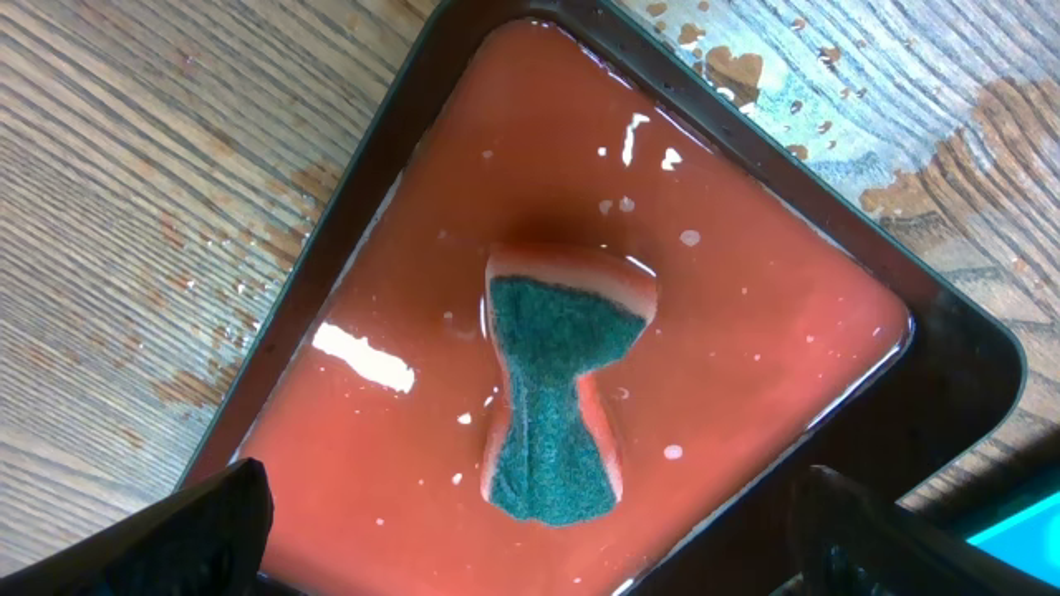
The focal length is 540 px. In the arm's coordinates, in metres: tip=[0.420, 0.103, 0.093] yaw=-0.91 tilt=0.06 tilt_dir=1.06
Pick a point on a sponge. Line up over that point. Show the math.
Sponge: pixel (572, 297)
Where the gripper would land: (534, 325)
Offset right in the image ≈ 0.011 m
Offset up in the image ≈ 0.009 m
Image right, in the arm's axes = (cos(yaw), sin(yaw)) = (cos(-0.91), sin(-0.91)) = (0.614, -0.790)
Image up, in the arm's axes = (-sin(yaw), cos(yaw)) = (0.790, 0.614)
Move = offset right · image right + offset up · image up = 0.011 · (0.614, -0.790) + 0.009 · (0.790, 0.614) = (0.014, -0.003) m
Goal = tip + move = (0.420, 0.103) + (0.014, -0.003) = (0.434, 0.100) m
Distance to move = √(0.014² + (-0.003)²) = 0.014 m
Lined up before the move (within 0.02 m)? 0.014 < 0.02, so yes
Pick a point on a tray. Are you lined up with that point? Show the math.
Tray: pixel (925, 411)
Where the gripper would land: (534, 325)
Offset right in the image ≈ 0.125 m
Offset up in the image ≈ -0.029 m
Image right, in the arm's axes = (cos(yaw), sin(yaw)) = (cos(-0.91), sin(-0.91)) = (0.614, -0.790)
Image up, in the arm's axes = (-sin(yaw), cos(yaw)) = (0.790, 0.614)
Move = offset right · image right + offset up · image up = 0.125 · (0.614, -0.790) + (-0.029) · (0.790, 0.614) = (0.054, -0.117) m
Goal = tip + move = (0.420, 0.103) + (0.054, -0.117) = (0.474, -0.014) m
Distance to move = √(0.054² + (-0.117)²) = 0.129 m
Lined up (within 0.02 m)? 0.129 ≥ 0.02, so no
